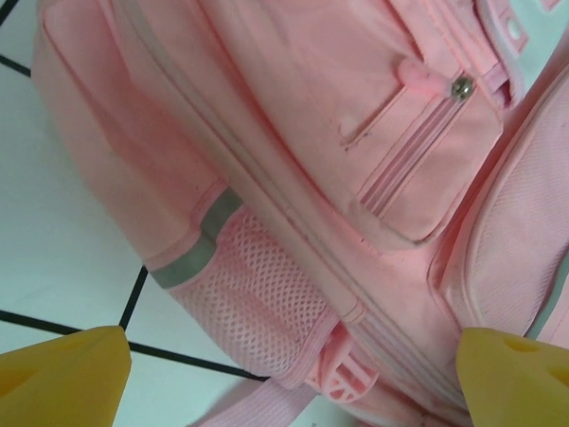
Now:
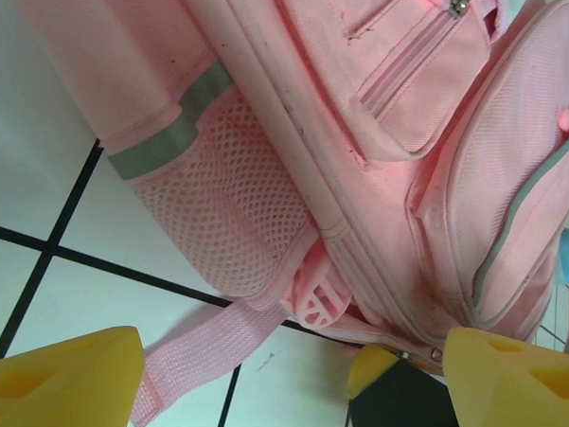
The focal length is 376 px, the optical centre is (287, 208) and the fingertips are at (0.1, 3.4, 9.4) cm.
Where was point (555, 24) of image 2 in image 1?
out of view
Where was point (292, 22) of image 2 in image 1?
[288, 149]
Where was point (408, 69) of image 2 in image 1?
[413, 159]
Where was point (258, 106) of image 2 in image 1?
[265, 221]
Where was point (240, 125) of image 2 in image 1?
[256, 231]
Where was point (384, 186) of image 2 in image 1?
[402, 266]
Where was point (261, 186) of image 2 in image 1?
[281, 279]
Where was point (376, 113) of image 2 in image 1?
[378, 210]
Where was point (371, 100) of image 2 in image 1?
[372, 199]
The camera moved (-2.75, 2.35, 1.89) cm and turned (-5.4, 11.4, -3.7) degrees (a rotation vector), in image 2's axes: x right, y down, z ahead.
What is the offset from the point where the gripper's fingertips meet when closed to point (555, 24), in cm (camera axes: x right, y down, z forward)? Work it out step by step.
In image 1: out of view, so can't triangulate
Depth ≈ 23.5 cm
Right of the camera ≈ 16.9 cm
Down from the camera ≈ -11.7 cm
Offset = (right, down, depth) - fingertips = (16.9, -11.7, 23.5) - (0.1, 3.4, 9.4) = (16.8, -15.1, 14.1) cm
Would closing now pinch that exact spot? no
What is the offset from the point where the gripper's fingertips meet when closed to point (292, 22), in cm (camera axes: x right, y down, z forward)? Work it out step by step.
In image 1: (288, 149)
Lens distortion: small
With the camera's turn undone = (288, 149) rotated by (5.4, -11.4, 3.7) degrees = (217, 108)
Parallax in y = 108 - 22 = 86 px
Pixels from centre = 108 - 208 = -100 px
Depth = (focal length × move down - pixels from centre × move ahead) / parallax = (376 × 2.35 - (-100) × 1.89) / 86 = (883.6 - (-189)) / 86 = 1072.6 / 86 = 12.5 cm
Right of the camera = (x - centre x) × depth / focal length = (292 - 287) × 12.5 / 376 = 0.2 cm
Down from the camera = (y - centre y) × depth / focal length = (22 - 208) × 12.5 / 376 = -6.2 cm
Offset = (right, down, depth) - fingertips = (0.2, -6.2, 12.5) - (0.1, 3.4, 9.4) = (0.1, -9.6, 3.1) cm
Would closing now pinch that exact spot? no
